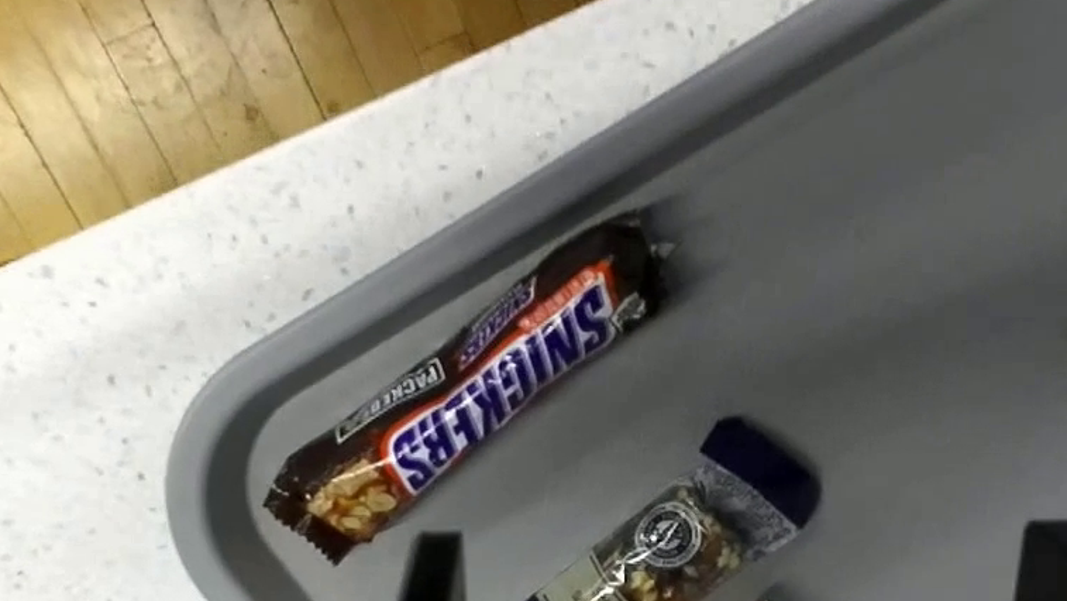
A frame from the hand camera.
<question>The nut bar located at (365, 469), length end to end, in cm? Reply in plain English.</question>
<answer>13.2 centimetres, roughly.</answer>
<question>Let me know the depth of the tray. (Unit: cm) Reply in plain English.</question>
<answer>29.5 centimetres from the camera.</answer>
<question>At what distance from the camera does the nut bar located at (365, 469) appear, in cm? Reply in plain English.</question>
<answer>Roughly 28.7 centimetres.</answer>
